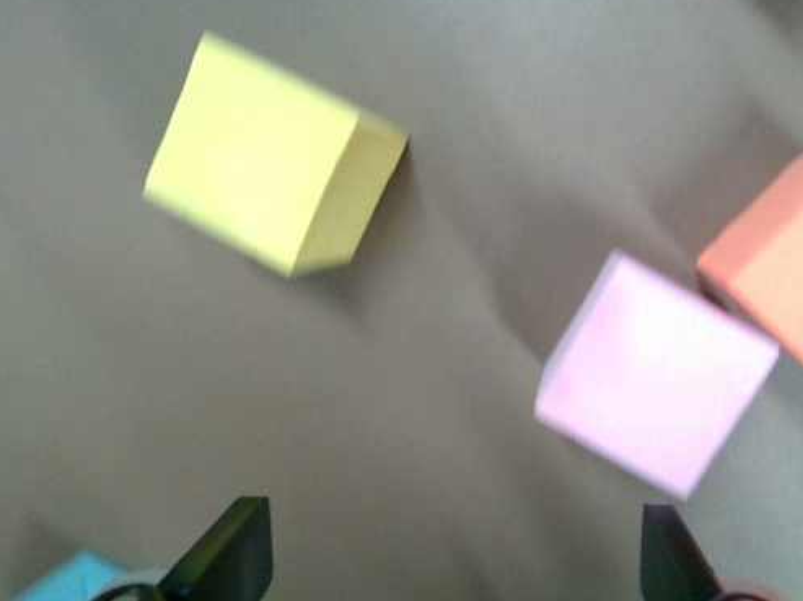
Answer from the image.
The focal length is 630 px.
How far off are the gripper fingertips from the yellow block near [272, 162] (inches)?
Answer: 5.5
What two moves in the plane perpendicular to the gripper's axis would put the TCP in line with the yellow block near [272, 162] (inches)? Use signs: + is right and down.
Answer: -2.7, -4.1
